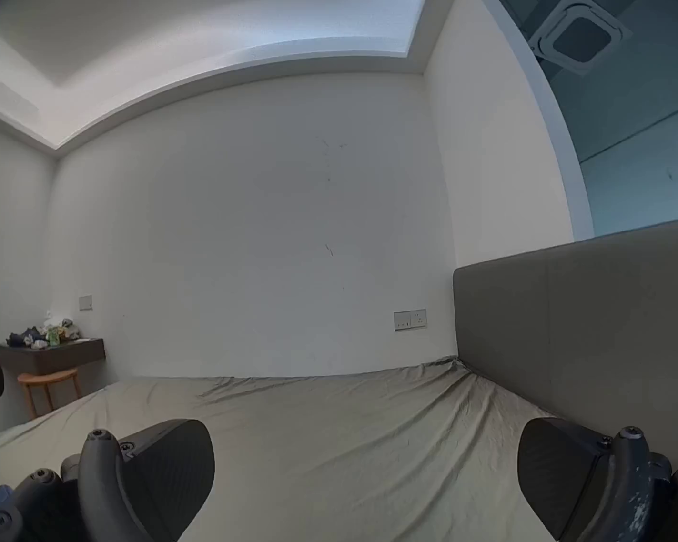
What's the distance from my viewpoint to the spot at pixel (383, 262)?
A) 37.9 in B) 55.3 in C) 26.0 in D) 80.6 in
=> B
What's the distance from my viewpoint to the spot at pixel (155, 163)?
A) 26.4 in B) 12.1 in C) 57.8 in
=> C
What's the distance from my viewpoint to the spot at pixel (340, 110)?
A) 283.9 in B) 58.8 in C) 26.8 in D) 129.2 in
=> B
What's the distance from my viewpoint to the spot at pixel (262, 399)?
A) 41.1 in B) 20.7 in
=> A
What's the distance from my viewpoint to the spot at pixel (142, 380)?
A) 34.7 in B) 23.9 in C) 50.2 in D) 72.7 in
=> C
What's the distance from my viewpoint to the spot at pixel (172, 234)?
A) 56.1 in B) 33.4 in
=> A
